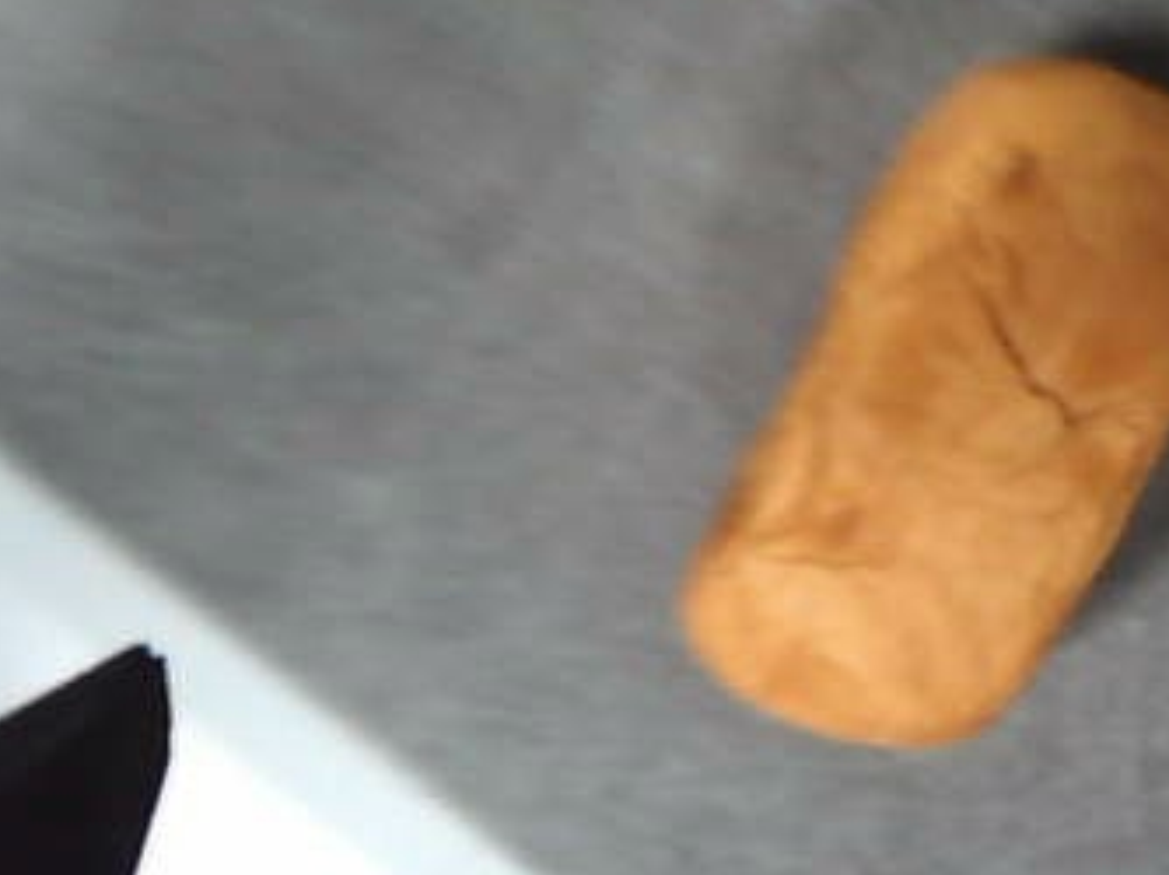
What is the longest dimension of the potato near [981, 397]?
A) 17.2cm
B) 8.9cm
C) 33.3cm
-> B
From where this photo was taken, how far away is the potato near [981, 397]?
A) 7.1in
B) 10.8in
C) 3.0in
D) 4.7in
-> A
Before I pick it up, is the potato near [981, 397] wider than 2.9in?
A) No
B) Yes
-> A
